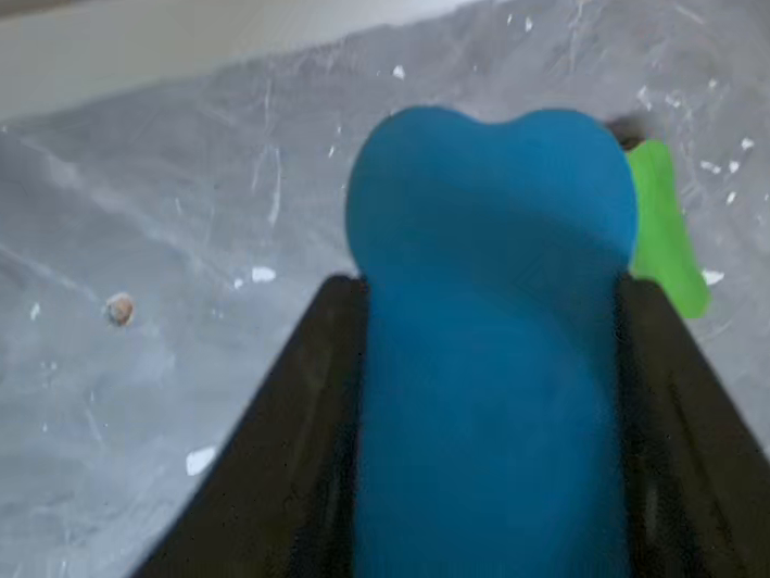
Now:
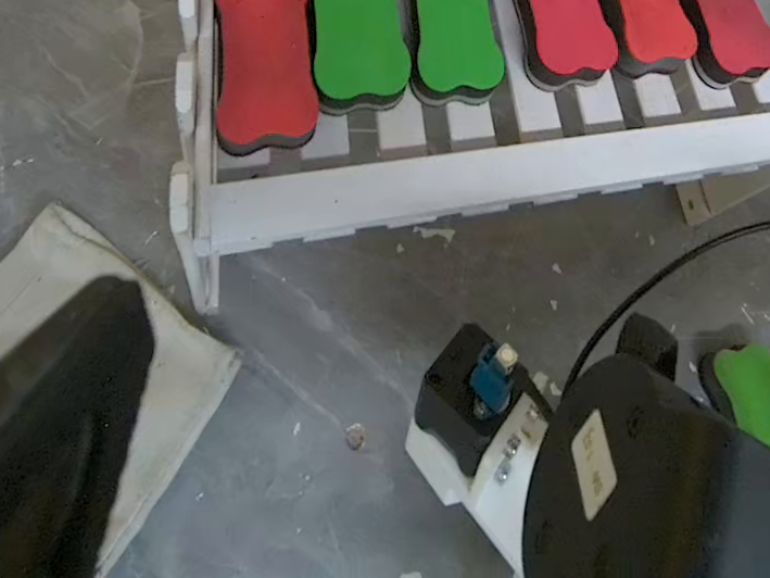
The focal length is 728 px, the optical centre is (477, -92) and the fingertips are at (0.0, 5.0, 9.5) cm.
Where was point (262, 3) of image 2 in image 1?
out of view
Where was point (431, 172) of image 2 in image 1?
[71, 32]
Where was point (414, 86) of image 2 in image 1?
out of view
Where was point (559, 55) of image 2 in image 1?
out of view
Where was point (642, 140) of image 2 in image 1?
out of view
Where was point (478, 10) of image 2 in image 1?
out of view
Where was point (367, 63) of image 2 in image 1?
out of view
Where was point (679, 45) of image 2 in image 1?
out of view
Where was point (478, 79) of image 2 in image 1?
out of view
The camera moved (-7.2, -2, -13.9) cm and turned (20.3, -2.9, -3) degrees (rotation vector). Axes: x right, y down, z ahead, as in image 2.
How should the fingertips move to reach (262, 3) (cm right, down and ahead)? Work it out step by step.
Match in image 1: out of view, so can't triangulate
Estimated depth ≈ 29.7 cm
Right of the camera ≈ -8.8 cm
Down from the camera ≈ 3.6 cm
Offset = (right, down, depth) - fingertips = (-8.8, 3.6, 29.7) - (0.0, 5.0, 9.5) = (-8.8, -1.4, 20.2) cm
Between the fingers? no
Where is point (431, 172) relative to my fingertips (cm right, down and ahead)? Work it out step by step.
Match in image 1: (71, 32)
Lens distortion: small
Corrected for the turn = (71, 32) rotated by (-20.3, 2.9, 3) degrees = (56, 295)
Parallax in x = 56 - 431 = -375 px
Pixels from centre = 56 - 477 = -421 px
Depth = (focal length · move right - pixels from centre · move ahead) / parallax = (728 · (-7.2) - (-421) · (-13.9)) / (-375) = (-5241.6 - 5851.9) / (-375) = -11093.5 / (-375) = 29.6 cm
Right of the camera ≈ -1.8 cm
Down from the camera ≈ 10.1 cm
Offset = (right, down, depth) - fingertips = (-1.8, 10.1, 29.6) - (0.0, 5.0, 9.5) = (-1.8, 5.1, 20.1) cm
Between the fingers? no
